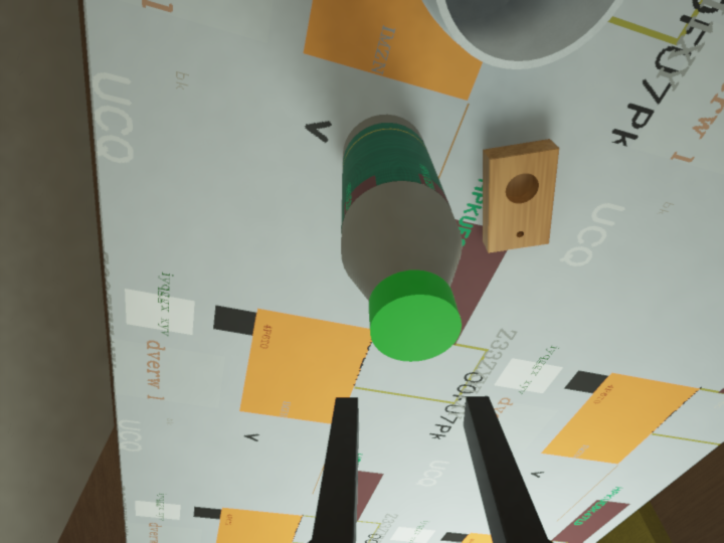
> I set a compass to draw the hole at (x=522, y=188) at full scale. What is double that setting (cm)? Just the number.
2.0
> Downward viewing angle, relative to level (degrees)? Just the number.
54
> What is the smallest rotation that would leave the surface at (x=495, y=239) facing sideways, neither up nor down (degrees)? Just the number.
90
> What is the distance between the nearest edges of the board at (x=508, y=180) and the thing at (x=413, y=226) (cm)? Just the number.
3.5
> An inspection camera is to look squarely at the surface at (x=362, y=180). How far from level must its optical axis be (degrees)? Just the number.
0
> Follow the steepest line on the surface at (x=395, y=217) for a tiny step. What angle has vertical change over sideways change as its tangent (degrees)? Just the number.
68
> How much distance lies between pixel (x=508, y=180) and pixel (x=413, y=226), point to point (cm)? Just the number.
12.8
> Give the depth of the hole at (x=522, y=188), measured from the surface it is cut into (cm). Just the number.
1.0
